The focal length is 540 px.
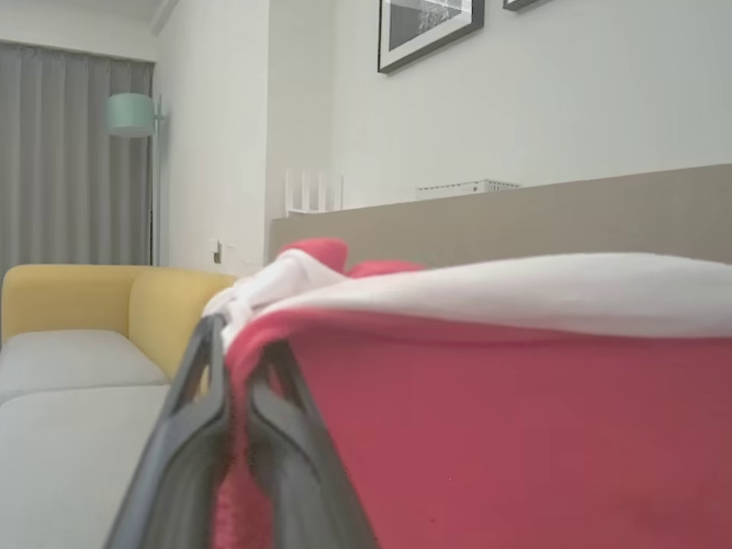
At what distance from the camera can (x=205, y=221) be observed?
255.5 cm

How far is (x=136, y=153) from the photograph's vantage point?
3.569 m

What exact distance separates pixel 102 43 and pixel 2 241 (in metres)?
1.512

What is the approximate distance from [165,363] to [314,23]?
4.595ft

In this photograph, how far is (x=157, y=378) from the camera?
164.1cm

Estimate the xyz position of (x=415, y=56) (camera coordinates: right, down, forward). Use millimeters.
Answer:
(142, -660, 1711)

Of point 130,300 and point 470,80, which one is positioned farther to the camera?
point 130,300

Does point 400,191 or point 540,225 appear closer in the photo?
point 540,225

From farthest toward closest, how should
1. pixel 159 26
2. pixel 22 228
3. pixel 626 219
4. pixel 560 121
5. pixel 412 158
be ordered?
pixel 159 26, pixel 22 228, pixel 412 158, pixel 560 121, pixel 626 219

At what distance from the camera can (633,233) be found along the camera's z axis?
2.928ft

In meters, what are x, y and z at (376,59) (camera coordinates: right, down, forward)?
(0.032, -0.730, 1.891)

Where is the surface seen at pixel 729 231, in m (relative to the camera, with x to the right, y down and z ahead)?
(0.451, -0.054, 0.792)

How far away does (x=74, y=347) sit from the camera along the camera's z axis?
1.978 meters

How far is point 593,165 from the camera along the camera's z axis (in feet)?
4.143

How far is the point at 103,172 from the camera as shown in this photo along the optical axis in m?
3.434

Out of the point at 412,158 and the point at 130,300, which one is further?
the point at 130,300

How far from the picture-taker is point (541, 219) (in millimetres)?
1026

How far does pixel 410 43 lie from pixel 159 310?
51.21 inches

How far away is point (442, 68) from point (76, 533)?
1.481m

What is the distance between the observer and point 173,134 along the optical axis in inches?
122.03

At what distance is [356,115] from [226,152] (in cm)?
66.5

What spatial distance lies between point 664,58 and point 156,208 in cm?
298.4

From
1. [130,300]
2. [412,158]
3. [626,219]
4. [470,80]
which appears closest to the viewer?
[626,219]
